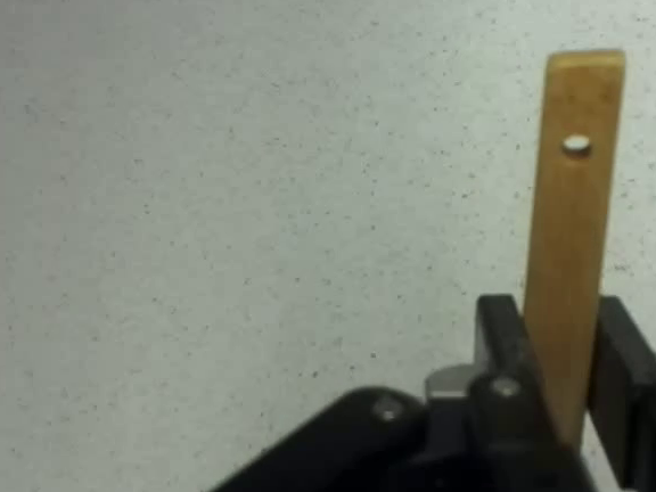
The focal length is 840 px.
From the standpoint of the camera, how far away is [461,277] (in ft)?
1.202

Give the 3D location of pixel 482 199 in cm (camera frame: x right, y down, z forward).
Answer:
(7.0, -2.1, 37.2)

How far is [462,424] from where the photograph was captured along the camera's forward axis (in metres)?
0.126

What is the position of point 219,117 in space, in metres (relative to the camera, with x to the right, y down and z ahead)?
(-0.056, -0.067, 0.443)

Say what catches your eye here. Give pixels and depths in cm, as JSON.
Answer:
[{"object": "spatula handle", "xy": [577, 208], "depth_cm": 14.2}]

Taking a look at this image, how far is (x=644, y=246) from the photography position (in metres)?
0.337

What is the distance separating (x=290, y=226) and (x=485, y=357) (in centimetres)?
26.5

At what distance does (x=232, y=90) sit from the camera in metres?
0.444

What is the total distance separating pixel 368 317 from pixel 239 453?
0.284 feet

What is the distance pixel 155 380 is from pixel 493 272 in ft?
0.573

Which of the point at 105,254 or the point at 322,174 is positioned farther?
the point at 105,254

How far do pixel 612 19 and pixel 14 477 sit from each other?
0.367m

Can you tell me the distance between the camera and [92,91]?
0.483 metres

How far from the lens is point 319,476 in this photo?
0.106 metres

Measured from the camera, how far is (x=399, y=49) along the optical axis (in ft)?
1.346

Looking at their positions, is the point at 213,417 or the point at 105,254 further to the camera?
the point at 105,254

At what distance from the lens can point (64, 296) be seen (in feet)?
1.486
